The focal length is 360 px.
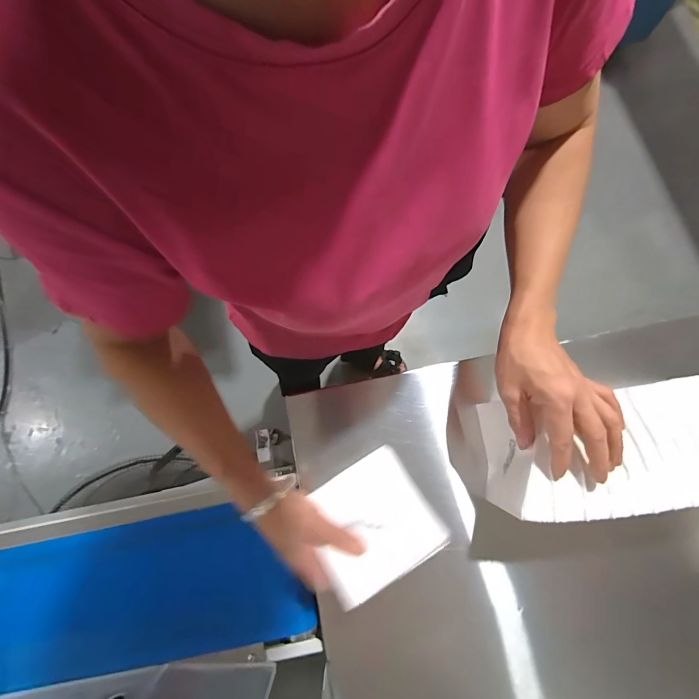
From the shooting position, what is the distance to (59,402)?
133.6cm

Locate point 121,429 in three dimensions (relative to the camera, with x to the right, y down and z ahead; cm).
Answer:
(-84.3, 29.6, 133.0)

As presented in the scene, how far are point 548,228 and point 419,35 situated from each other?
9.86 inches

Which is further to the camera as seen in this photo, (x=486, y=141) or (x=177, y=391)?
(x=177, y=391)

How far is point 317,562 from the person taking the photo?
357 millimetres

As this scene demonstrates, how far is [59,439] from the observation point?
4.271ft

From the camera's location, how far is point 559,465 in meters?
0.334

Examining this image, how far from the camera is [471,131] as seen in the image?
0.700 feet

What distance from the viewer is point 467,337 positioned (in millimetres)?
1325

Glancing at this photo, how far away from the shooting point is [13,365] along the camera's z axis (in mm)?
1345

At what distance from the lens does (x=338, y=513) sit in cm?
38.4

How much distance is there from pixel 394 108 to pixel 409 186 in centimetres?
4.2

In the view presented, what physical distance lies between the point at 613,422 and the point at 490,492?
16.1 cm

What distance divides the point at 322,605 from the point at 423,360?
3.326 feet

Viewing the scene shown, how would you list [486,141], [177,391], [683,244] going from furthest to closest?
1. [683,244]
2. [177,391]
3. [486,141]

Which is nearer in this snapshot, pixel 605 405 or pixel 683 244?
pixel 605 405

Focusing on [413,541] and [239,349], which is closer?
[413,541]

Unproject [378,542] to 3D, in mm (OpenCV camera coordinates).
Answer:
(29, 198, 369)

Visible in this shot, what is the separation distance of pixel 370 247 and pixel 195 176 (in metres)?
0.108

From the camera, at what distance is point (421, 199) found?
222 millimetres

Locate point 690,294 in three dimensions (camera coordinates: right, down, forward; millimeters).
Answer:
(1386, -225, 1463)

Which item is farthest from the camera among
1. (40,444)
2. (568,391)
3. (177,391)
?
(40,444)

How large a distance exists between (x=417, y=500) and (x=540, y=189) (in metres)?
0.344
